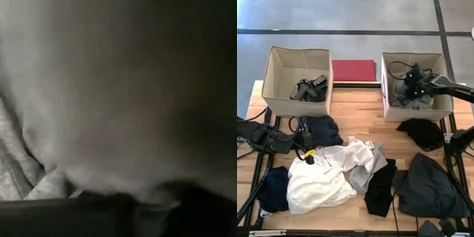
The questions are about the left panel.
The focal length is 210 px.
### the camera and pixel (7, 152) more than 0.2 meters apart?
no

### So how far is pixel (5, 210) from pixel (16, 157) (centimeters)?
Roughly 9.8 centimeters.

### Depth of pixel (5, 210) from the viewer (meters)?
Its depth is about 0.036 meters.

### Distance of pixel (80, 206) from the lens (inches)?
Somewhere near 1.4 inches.

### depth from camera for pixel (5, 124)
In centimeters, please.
Pixel (5, 124) sits about 12.4 centimeters away.

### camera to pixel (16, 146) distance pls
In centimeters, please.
About 12.4 centimeters.

